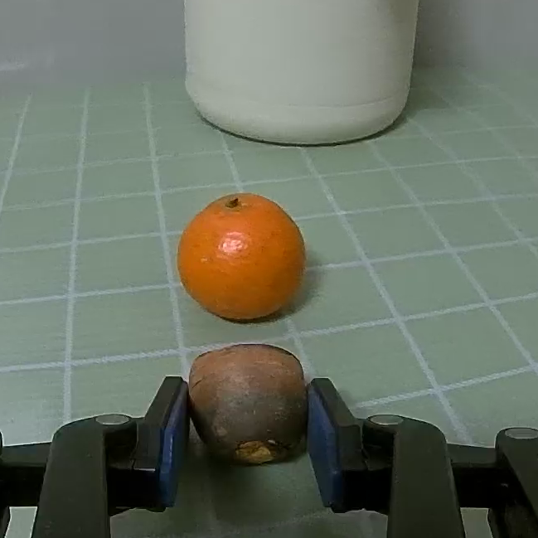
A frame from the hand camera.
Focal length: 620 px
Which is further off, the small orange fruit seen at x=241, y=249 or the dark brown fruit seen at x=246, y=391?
The small orange fruit

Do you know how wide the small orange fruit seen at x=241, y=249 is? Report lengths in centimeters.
4.0 centimetres

